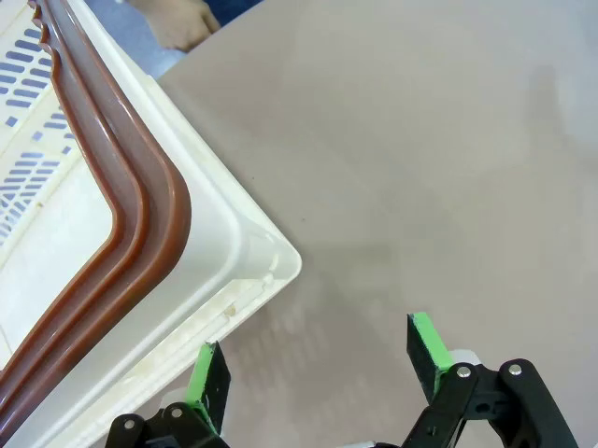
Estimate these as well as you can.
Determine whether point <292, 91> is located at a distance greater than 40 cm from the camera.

nope

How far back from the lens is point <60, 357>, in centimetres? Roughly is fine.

7 cm

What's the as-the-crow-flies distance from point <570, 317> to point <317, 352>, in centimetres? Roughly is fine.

23 cm

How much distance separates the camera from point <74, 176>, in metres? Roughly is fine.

0.31 m

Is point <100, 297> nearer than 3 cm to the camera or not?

nope

